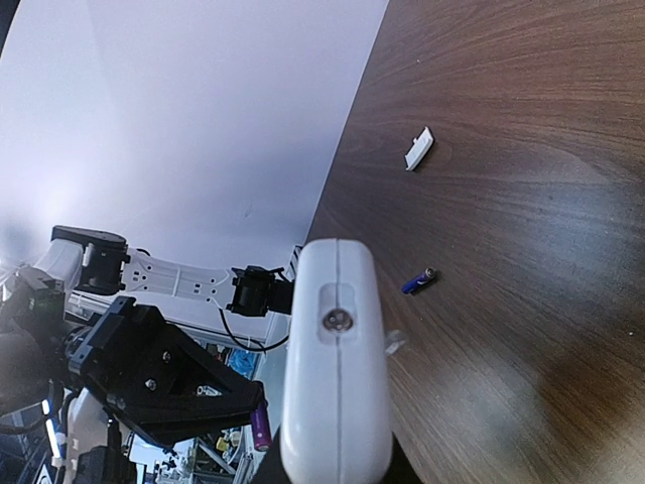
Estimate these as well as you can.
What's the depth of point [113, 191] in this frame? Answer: 70.3 centimetres.
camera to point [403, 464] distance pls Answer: 6.3 centimetres.
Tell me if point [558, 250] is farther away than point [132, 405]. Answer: Yes.
